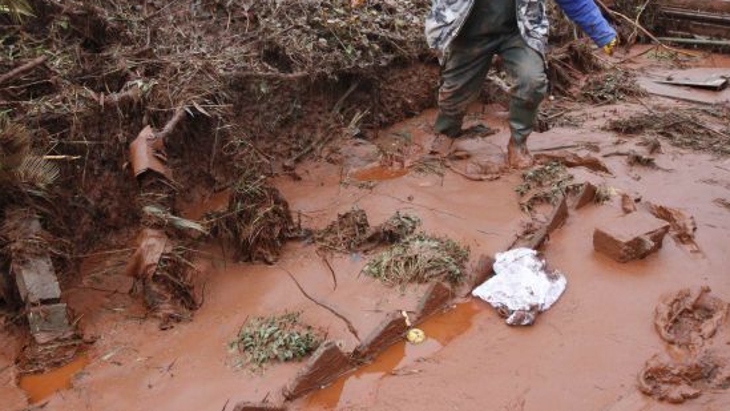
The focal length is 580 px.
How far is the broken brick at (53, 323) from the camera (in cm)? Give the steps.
Edge pixels: (28, 327), (70, 318)
True size ≈ 19.8 cm
Apparent size = √((70 − 28)² + (327 − 318)²) = 43 px
Distance = focal length × true size / apparent size = 580 × 19.8 / 43 = 267.1 cm
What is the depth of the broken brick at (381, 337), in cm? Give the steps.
Edge pixels: (406, 312), (361, 358)
True size ≈ 28.6 cm
Apparent size = √((406 − 361)² + (358 − 312)²) = 64 px
Distance = focal length × true size / apparent size = 580 × 28.6 / 64 = 259.2 cm
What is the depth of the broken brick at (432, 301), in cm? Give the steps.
Edge pixels: (416, 317), (453, 291)
True size ≈ 21.6 cm
Apparent size = √((453 − 416)² + (317 − 291)²) = 45 px
Distance = focal length × true size / apparent size = 580 × 21.6 / 45 = 278.4 cm
